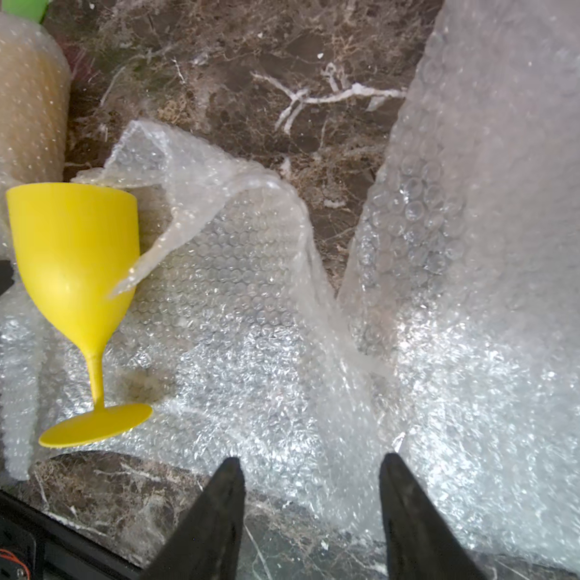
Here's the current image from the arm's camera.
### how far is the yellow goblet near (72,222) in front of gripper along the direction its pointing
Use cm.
15.2 cm.

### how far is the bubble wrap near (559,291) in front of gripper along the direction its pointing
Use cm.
10.2 cm.

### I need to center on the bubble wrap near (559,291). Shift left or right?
Right.

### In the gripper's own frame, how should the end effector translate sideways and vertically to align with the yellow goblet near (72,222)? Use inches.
6.4 in to the left / 1.0 in up.

